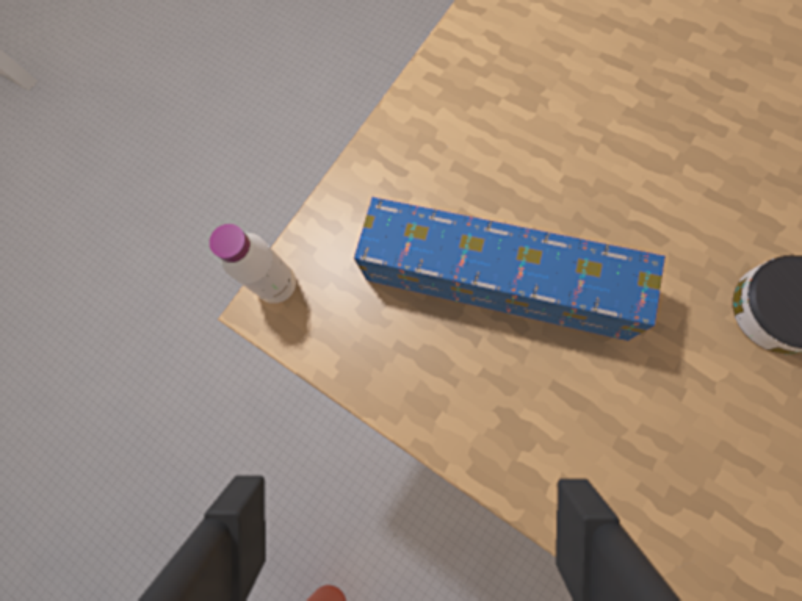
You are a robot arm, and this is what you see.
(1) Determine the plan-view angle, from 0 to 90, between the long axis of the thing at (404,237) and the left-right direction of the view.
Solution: Approximately 15 deg.
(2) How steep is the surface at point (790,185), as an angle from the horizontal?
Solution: Approximately 0 deg.
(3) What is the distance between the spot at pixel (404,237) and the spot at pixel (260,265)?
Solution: Approximately 5.0 inches.
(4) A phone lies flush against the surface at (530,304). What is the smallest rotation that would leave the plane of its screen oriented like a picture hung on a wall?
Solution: Approximately 1 deg.
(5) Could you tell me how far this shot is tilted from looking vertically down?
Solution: Approximately 16 deg.
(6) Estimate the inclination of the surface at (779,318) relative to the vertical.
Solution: Approximately 90 deg.
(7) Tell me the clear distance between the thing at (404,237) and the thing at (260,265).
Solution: Approximately 2.9 inches.
